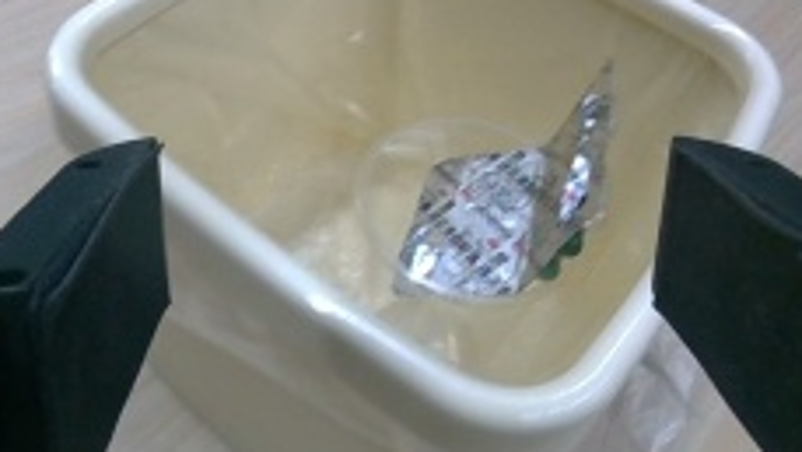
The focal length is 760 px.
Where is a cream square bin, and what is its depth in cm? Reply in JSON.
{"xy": [386, 12], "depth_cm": 29.9}
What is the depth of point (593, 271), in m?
0.288
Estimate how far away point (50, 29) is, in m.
0.401
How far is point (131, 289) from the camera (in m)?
0.087
